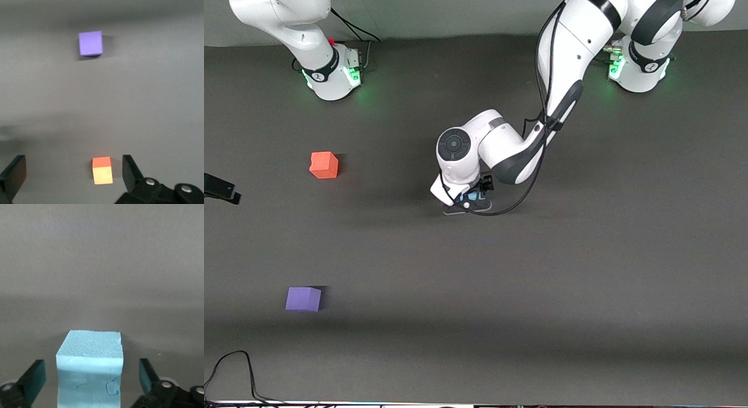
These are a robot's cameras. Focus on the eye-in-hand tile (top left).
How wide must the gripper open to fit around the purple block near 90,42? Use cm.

6.6

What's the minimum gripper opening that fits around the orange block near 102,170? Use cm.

6.5

